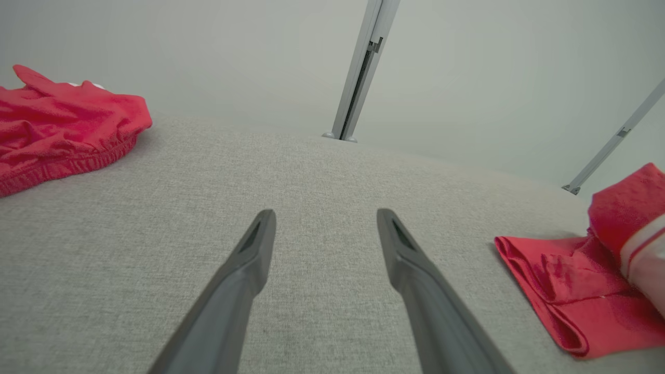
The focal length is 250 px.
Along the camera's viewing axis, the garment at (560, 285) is 0.207 metres out.
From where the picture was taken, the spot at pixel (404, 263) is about 0.076 metres away.
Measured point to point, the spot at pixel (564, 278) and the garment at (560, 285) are 0.008 metres apart.
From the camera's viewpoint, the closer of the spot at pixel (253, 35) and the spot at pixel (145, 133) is the spot at pixel (145, 133).
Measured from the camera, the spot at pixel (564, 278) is 0.209 metres away.
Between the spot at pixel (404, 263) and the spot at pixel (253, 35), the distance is 0.672 metres.
